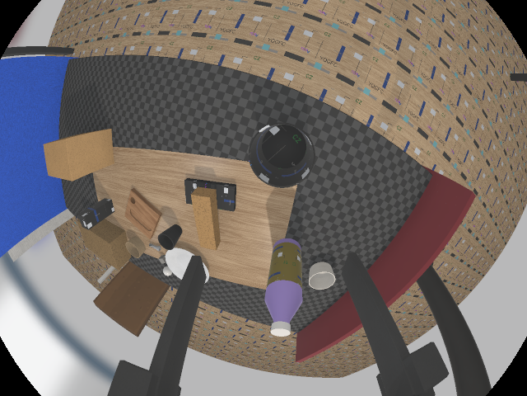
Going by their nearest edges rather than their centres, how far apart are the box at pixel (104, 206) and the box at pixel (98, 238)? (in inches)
2.0 in.

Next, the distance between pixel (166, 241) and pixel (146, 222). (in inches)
3.9 in.

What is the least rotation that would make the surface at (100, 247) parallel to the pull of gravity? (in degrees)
90°.

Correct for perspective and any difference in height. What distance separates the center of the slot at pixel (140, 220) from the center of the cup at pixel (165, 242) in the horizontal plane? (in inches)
4.8 in.

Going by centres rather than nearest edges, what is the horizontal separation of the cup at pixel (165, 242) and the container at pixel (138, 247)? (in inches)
8.2 in.

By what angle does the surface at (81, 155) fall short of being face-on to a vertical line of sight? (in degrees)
90°.

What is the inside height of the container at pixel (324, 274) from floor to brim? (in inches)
1.4 in.

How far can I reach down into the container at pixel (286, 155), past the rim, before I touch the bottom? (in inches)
3.8 in.

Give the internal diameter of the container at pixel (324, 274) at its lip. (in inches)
2.5 in.

